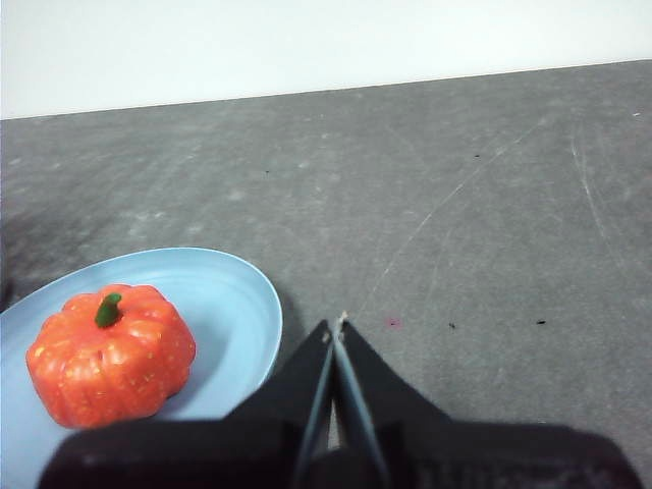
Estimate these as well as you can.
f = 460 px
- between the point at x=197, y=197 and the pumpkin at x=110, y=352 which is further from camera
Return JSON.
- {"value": "point at x=197, y=197"}
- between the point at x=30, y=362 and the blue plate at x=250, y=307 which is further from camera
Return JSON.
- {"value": "blue plate at x=250, y=307"}
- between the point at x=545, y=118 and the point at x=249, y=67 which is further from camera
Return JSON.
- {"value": "point at x=249, y=67"}
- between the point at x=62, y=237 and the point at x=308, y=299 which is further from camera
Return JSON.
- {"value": "point at x=62, y=237"}
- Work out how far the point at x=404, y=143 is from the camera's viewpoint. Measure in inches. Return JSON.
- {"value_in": 20.6}
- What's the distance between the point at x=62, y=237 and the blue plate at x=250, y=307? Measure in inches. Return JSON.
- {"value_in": 9.3}
